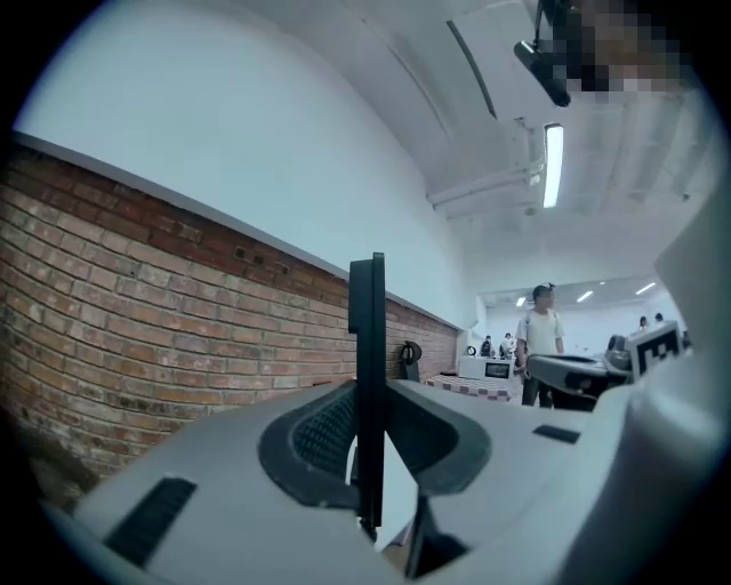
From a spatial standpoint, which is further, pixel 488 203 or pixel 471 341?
pixel 471 341

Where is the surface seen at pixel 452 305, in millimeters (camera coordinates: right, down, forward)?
(1130, 172, 2099)

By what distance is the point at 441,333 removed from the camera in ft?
6.73

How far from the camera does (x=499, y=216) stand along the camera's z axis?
2208 mm

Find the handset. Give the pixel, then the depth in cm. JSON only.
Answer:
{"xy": [368, 314], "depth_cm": 10.8}

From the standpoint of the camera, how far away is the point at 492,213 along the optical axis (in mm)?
2166

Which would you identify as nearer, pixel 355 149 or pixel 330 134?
pixel 330 134

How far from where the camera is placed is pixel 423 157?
1.61 m

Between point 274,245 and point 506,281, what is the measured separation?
3215mm

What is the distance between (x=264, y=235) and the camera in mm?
530

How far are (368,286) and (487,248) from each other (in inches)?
139.59

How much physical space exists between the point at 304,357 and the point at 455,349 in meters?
2.55

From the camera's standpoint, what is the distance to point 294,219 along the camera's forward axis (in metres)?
0.59

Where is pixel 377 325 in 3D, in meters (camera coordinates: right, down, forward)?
(0.007, 0.021, 0.106)

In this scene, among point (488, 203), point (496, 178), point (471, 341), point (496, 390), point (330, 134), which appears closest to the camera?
point (330, 134)

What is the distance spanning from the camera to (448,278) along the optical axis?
2054 mm

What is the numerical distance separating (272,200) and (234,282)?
0.33 meters

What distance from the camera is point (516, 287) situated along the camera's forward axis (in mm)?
2252
